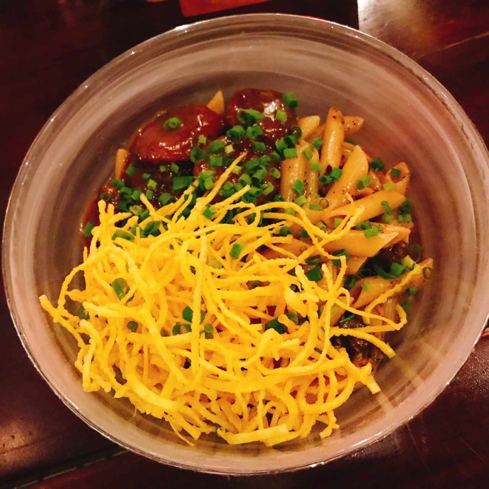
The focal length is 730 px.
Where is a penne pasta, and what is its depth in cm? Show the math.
Location: (386, 284)
Edge pixels: (351, 293), (431, 267)
Apparent size = sqrt((431 - 351)**2 + (293 - 267)**2) = 84 px
Actual size ~ 4.2 cm
Distance = focal length * actual size / apparent size = 730 * 4.2 / 84 = 36.5 cm
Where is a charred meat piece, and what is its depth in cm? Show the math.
Location: (176, 133)
Edge pixels: (134, 152), (218, 115)
Apparent size = sqrt((218 - 134)**2 + (152 - 115)**2) = 92 px
Actual size ~ 4.8 cm
Distance = focal length * actual size / apparent size = 730 * 4.8 / 92 = 38.1 cm
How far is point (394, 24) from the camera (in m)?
0.423
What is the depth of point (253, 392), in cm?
32.9
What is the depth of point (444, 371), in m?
0.344
